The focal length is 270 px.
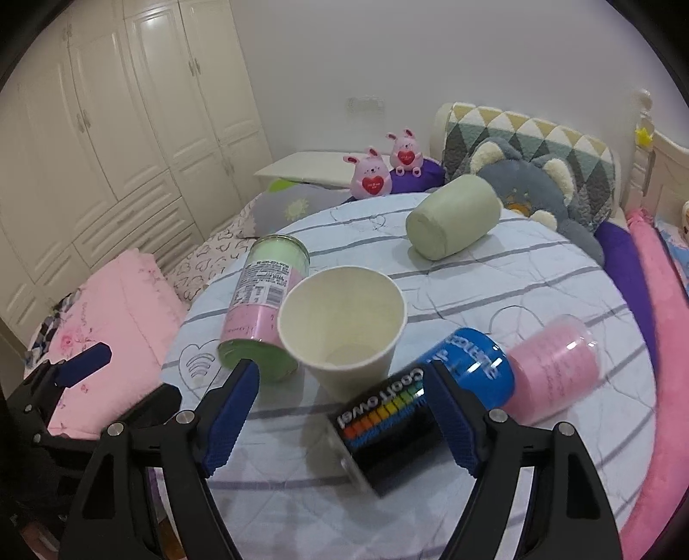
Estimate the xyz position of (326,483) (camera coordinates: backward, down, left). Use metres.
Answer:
(-0.146, 0.127, 0.009)

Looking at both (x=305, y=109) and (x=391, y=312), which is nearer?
(x=391, y=312)

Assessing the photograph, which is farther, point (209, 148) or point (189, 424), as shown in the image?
point (209, 148)

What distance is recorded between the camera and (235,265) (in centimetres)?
34.4

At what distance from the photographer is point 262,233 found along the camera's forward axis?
44.96 inches

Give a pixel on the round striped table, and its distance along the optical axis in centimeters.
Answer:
(517, 276), 23.9 centimeters

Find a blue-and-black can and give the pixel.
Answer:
(422, 401)

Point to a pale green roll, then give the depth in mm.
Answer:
(451, 222), 244 mm

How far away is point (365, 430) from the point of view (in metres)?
0.119

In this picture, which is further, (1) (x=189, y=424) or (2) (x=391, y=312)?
(2) (x=391, y=312)

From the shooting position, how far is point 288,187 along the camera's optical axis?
1155 mm

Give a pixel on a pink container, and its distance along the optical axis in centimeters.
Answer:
[555, 370], 11.8 centimeters

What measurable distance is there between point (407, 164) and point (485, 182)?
58.2cm

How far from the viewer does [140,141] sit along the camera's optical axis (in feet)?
3.358

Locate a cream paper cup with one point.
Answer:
(343, 330)

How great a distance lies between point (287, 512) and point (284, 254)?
21.2cm

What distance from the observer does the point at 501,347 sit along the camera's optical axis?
0.627 ft

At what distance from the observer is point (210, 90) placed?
1.184 m

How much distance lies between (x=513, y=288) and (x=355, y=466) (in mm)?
227

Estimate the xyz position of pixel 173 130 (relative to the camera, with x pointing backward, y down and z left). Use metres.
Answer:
(-1.153, -1.006, 1.023)

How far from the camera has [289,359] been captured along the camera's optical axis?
186mm

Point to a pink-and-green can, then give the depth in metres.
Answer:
(262,305), 0.190 metres

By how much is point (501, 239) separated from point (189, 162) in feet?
5.743
